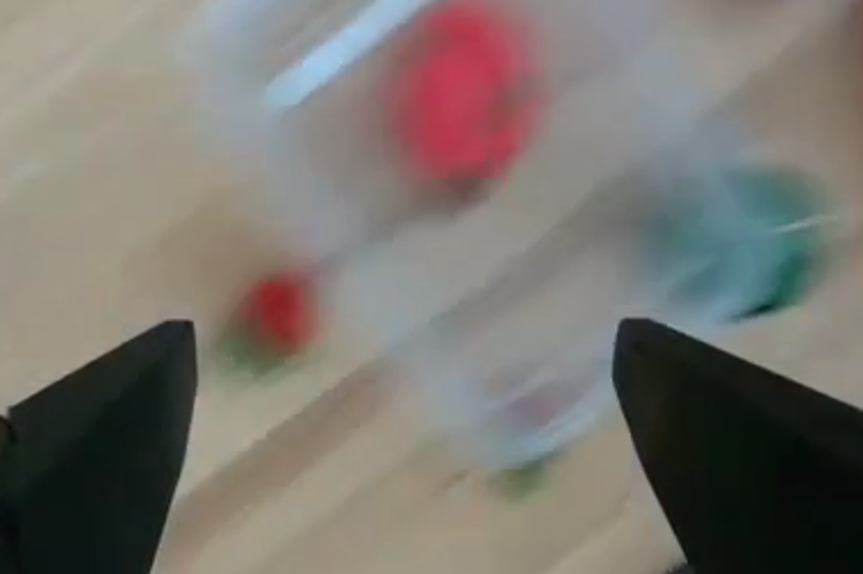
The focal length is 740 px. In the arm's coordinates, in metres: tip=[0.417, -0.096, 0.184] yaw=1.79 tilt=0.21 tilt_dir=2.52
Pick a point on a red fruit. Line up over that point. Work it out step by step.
Red fruit: at (281, 315)
Spot straight below the gripper: (297, 182)
Gap right in the picture ≈ -0.008 m
Gap up in the picture ≈ -0.055 m
Picture right, in the arm's axes = (cos(yaw), sin(yaw)) = (cos(1.79), sin(1.79)) = (-0.217, 0.976)
Picture up, in the arm's axes = (-sin(yaw), cos(yaw)) = (-0.976, -0.217)
Move = gap right × picture right + gap up × picture up = -0.008 × (-0.217, 0.976) + (-0.055) × (-0.976, -0.217) = (0.055, 0.004) m
New position = tip + move = (0.417, -0.096) + (0.055, 0.004) = (0.472, -0.092) m
Length of the move = √(0.055² + 0.004²) = 0.055 m
Lined up already (within 0.02 m)? 0.055 ≥ 0.02, so no
